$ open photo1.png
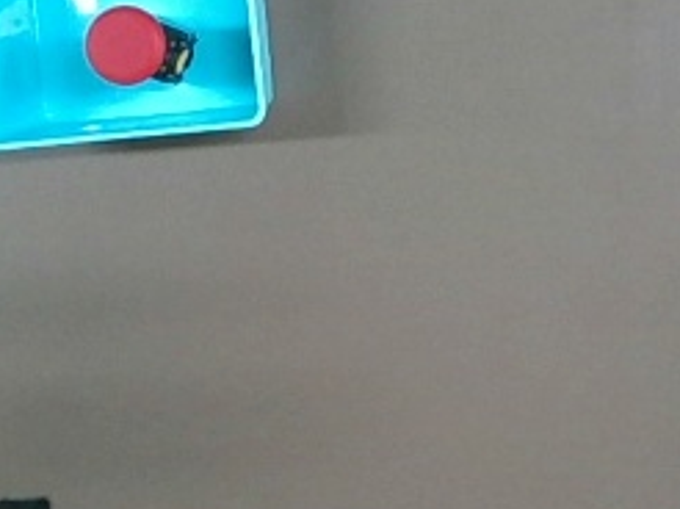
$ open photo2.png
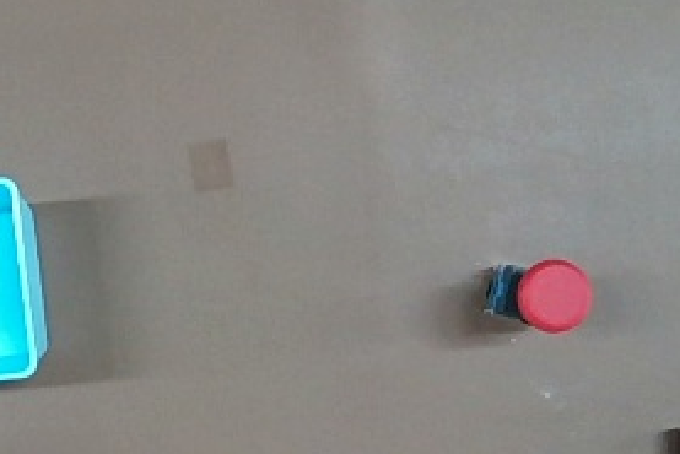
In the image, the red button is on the right.
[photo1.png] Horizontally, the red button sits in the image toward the left.
